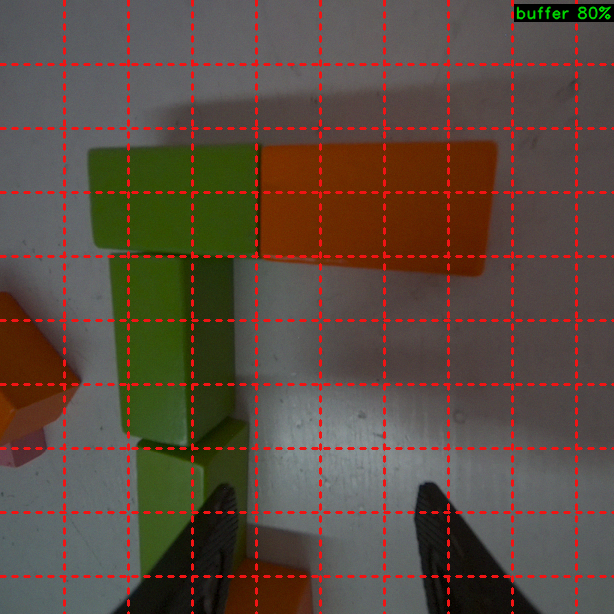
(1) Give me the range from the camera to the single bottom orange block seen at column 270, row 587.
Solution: approximately 14.0 cm
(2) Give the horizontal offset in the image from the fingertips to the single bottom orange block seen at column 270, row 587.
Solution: left 2.5 cm
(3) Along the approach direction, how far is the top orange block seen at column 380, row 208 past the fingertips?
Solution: approximately 2.9 cm
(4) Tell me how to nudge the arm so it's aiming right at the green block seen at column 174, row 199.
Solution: left 4.8 cm / up 6.8 cm
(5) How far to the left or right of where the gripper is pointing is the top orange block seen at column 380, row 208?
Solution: right 1.2 cm
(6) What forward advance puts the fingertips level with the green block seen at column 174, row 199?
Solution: approximately 4.4 cm
